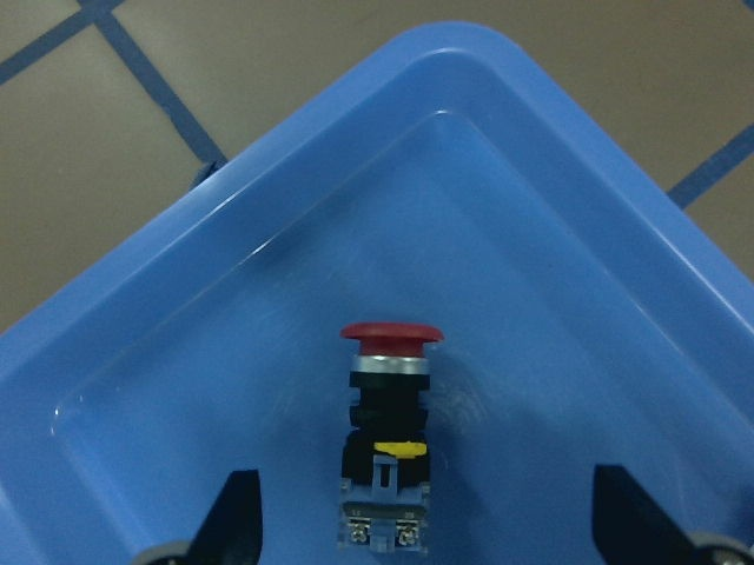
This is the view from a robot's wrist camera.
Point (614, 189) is 29mm above the tabletop.
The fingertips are 57mm off the tabletop.
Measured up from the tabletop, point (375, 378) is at 33mm.
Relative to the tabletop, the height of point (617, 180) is 30mm.
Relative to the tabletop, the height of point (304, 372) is 0mm.
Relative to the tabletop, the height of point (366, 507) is 34mm.
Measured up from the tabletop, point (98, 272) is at 30mm.
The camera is 225mm above the tabletop.
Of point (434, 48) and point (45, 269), point (434, 48) is higher.
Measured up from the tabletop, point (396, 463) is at 36mm.
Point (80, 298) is 30mm above the tabletop.
